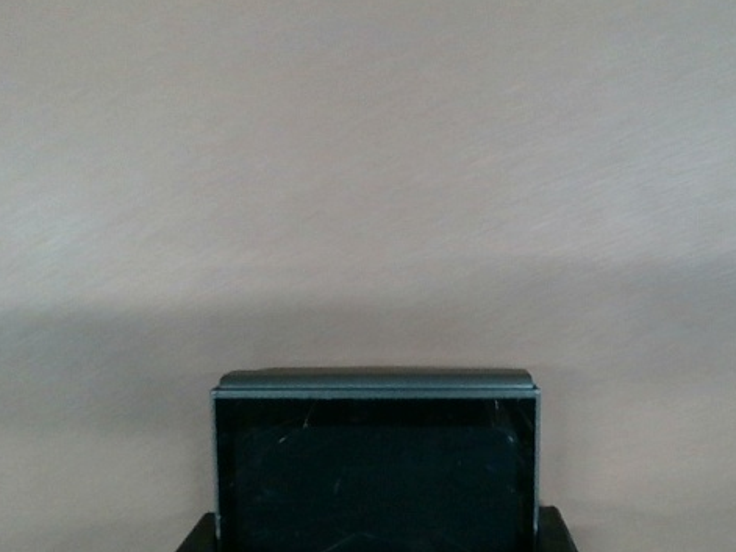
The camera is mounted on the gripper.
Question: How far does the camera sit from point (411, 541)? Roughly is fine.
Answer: Approximately 5 inches.

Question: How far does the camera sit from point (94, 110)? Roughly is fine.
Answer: Approximately 6 inches.

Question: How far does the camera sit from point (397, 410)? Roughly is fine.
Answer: Approximately 5 inches.

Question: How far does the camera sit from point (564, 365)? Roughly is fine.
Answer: Approximately 6 inches.

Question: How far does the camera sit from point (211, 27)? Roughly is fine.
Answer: Approximately 6 inches.

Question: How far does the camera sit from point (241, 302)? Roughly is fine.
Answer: Approximately 6 inches.

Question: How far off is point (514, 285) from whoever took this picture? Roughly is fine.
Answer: It's roughly 6 inches from the lens.

